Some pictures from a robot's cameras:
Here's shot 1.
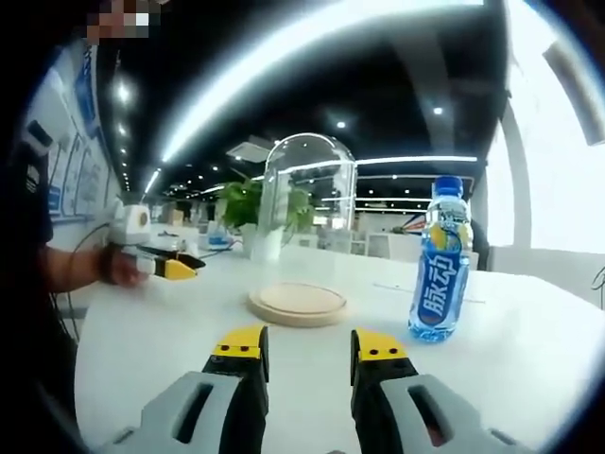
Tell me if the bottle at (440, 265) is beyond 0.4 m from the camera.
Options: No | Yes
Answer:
No
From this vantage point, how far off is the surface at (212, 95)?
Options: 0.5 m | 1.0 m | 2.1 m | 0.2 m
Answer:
2.1 m
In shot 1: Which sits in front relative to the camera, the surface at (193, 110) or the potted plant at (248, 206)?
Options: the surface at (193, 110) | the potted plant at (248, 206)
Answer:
the potted plant at (248, 206)
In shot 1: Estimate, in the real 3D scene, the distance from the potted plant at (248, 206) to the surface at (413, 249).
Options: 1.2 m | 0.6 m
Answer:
1.2 m
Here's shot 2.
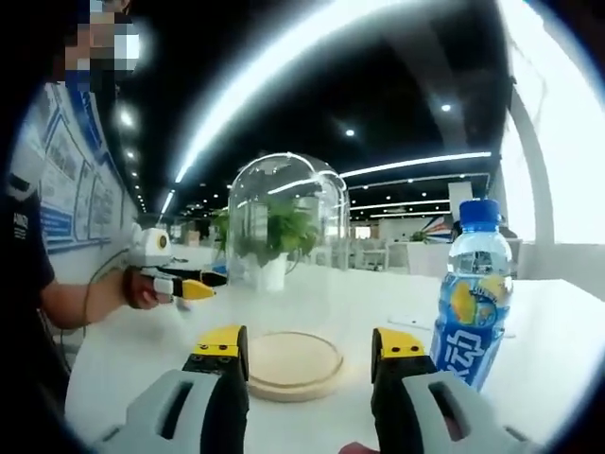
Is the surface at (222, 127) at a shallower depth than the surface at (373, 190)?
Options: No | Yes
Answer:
Yes
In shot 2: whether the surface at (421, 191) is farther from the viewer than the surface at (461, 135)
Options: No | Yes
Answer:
Yes
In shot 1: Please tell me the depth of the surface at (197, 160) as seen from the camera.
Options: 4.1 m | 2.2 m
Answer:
4.1 m
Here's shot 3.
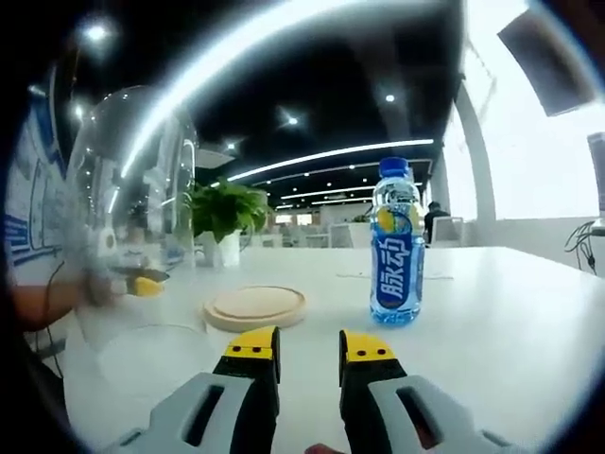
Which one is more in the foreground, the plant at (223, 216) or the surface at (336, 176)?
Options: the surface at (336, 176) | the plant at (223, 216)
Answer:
the plant at (223, 216)
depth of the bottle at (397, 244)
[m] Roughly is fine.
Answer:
0.2 m
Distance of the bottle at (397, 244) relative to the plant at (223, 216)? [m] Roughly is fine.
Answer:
0.5 m
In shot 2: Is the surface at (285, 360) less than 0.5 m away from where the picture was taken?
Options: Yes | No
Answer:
Yes
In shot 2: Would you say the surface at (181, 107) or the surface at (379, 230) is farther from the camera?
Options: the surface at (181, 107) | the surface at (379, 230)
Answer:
the surface at (379, 230)
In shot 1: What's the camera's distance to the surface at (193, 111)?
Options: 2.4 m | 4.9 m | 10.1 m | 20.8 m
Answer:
2.4 m
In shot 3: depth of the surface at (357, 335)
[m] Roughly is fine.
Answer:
0.1 m
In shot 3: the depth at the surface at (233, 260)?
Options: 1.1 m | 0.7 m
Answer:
0.7 m
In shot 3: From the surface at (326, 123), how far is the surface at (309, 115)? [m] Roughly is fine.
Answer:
0.3 m
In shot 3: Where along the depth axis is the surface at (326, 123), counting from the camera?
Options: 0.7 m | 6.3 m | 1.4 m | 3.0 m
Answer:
3.0 m
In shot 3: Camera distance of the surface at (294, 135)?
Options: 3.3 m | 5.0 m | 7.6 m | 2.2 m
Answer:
3.3 m
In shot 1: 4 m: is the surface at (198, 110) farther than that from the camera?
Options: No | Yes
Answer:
No
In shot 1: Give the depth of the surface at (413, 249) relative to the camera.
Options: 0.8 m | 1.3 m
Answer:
1.3 m
